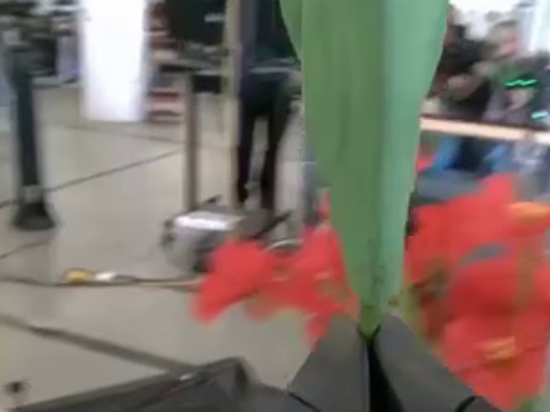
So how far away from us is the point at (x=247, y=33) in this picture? It's 2711 millimetres away.
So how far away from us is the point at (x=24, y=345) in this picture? It's 2159 millimetres away.
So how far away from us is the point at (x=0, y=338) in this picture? It's 2191 millimetres away.
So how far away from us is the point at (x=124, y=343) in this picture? It's 2206 millimetres away.
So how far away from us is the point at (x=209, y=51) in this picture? It's 2795 millimetres away.
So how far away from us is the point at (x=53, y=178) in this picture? It's 3981 millimetres away.
